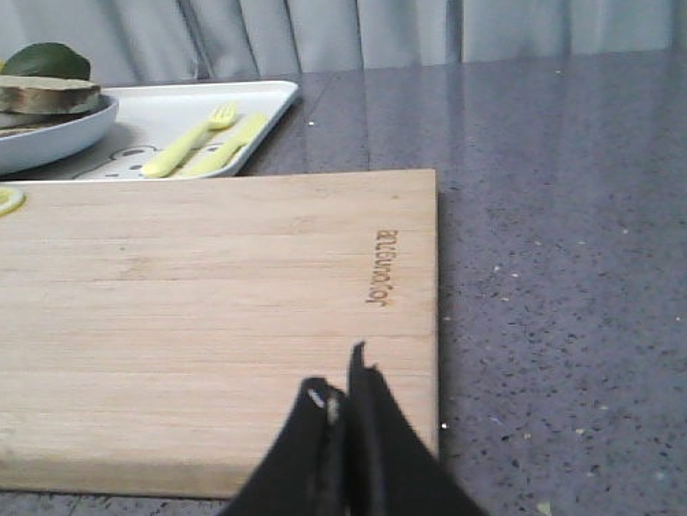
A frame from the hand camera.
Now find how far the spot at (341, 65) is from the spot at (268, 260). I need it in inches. approximately 19.4 inches
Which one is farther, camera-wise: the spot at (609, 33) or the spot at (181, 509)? the spot at (609, 33)
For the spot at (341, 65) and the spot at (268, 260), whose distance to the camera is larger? the spot at (341, 65)
